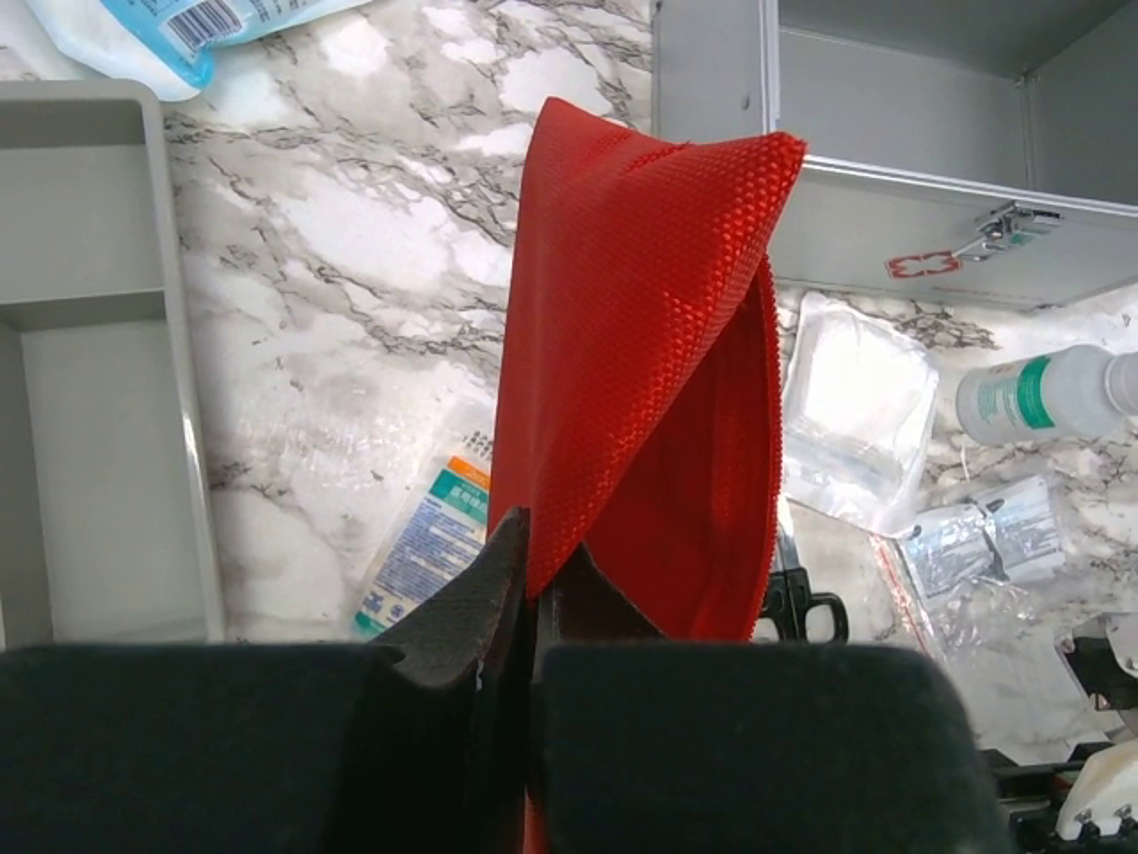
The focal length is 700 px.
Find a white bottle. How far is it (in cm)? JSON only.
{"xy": [1076, 390], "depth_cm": 32.9}
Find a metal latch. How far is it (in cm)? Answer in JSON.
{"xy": [1014, 223], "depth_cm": 28.1}
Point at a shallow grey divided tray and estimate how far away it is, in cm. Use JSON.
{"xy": [109, 559], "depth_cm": 28.5}
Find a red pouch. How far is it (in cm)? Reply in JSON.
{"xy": [637, 435], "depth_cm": 9.5}
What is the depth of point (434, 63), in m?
0.347
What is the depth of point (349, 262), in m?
0.325
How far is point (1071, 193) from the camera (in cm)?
39.9
